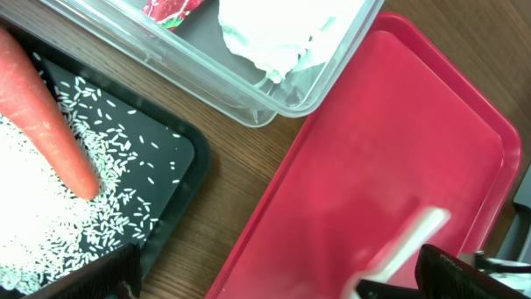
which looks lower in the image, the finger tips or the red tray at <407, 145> the finger tips
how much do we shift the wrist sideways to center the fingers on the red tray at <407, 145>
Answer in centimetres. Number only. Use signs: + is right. 14.9
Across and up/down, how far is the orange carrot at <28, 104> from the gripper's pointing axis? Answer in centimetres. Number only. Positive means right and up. [-16.7, 2.2]
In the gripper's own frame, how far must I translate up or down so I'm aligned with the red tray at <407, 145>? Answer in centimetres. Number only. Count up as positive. -6.0
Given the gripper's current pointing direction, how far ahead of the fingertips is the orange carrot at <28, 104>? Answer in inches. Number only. 4.4
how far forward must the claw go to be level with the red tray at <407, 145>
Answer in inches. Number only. 9.2
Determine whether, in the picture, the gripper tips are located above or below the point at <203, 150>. below
